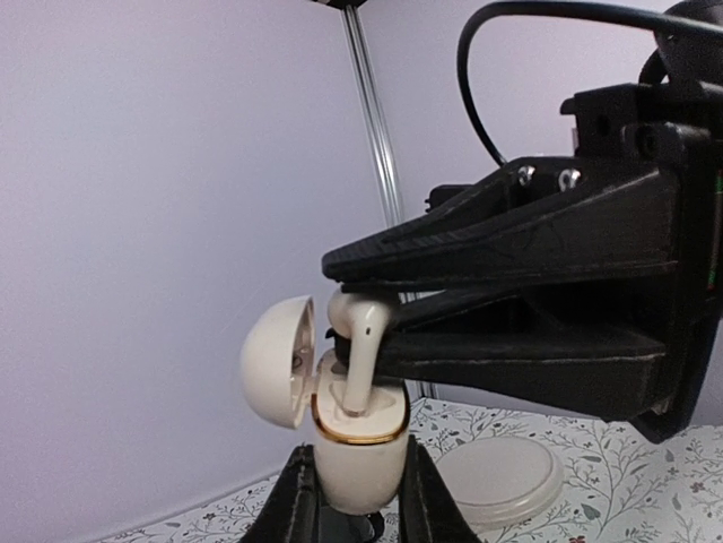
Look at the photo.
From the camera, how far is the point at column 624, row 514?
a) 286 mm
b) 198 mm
a

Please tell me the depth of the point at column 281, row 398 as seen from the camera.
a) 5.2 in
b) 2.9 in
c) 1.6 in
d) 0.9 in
b

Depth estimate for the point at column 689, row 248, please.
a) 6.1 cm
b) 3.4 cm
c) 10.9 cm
a

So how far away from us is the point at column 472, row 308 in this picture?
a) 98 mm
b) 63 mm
a

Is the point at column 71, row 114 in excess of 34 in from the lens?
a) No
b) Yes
a

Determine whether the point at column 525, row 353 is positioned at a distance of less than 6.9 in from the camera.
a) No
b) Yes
b

